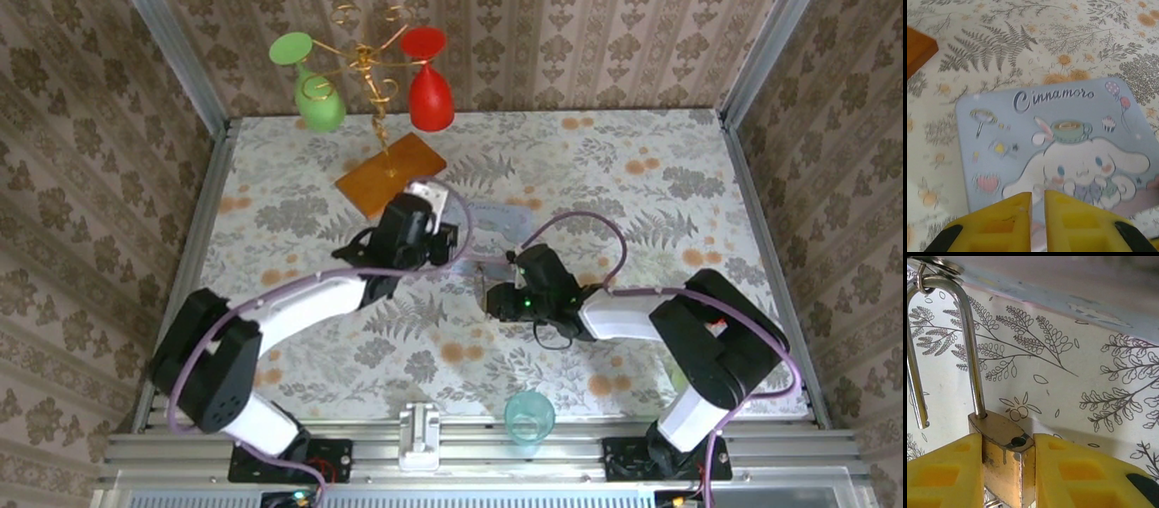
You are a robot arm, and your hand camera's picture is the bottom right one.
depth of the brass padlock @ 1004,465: 85 millimeters.
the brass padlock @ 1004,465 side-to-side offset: 2 millimeters left.
